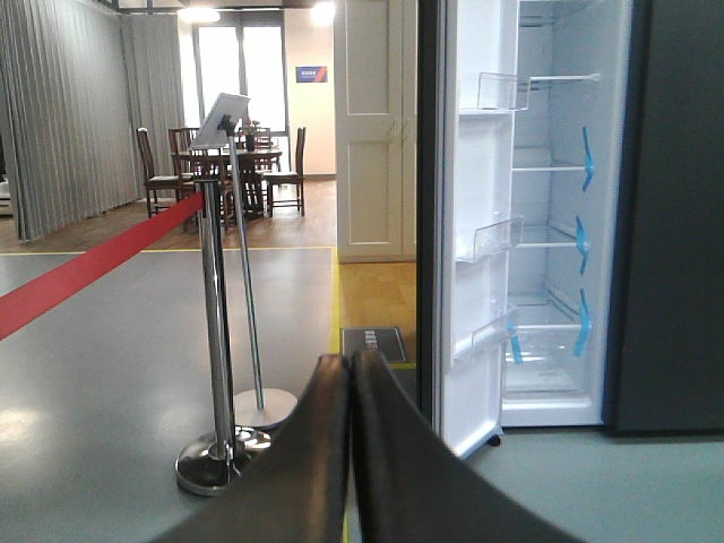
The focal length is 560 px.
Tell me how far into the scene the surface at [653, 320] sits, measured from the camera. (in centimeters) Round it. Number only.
175
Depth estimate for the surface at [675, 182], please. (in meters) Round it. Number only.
1.66
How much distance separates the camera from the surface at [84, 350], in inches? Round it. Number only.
106
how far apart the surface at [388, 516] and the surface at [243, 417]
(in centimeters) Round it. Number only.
204
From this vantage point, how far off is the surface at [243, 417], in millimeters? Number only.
1986
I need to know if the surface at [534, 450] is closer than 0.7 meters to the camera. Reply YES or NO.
NO
